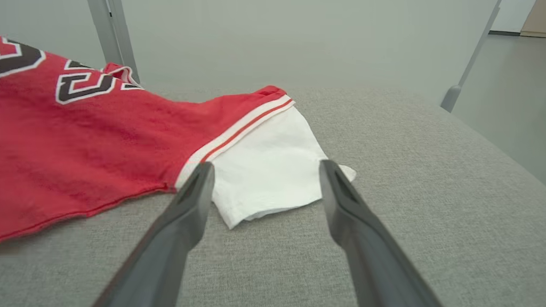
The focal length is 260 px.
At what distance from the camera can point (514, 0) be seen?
3.009m

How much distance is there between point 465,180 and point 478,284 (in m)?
0.119

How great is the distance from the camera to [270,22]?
649mm

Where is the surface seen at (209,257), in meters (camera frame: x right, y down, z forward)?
(-0.044, 0.072, 0.182)

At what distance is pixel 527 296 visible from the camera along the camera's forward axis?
0.183 m

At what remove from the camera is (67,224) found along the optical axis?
188mm

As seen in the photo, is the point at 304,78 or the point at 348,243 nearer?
the point at 348,243

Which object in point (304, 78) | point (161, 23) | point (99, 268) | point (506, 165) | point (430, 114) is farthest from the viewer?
point (304, 78)

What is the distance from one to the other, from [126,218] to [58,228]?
4.9cm

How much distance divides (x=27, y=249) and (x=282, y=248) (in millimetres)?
180

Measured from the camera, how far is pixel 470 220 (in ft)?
0.757

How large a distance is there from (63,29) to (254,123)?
2.113ft

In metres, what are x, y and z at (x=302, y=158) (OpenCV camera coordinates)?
(0.027, 0.005, 0.251)

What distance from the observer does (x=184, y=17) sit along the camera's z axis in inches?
24.21

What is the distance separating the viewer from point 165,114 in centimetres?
23.9

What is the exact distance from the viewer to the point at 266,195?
0.217 meters

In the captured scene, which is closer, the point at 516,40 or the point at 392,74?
the point at 392,74

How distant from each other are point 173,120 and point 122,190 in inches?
2.98

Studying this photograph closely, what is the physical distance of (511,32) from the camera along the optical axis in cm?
332.2

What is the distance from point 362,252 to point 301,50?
2.297 feet

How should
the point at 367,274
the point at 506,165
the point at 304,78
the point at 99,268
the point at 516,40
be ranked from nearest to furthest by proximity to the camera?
the point at 367,274 < the point at 99,268 < the point at 506,165 < the point at 304,78 < the point at 516,40

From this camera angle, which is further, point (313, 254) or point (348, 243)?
point (313, 254)

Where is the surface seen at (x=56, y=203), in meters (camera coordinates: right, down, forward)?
(-0.162, 0.038, 0.186)
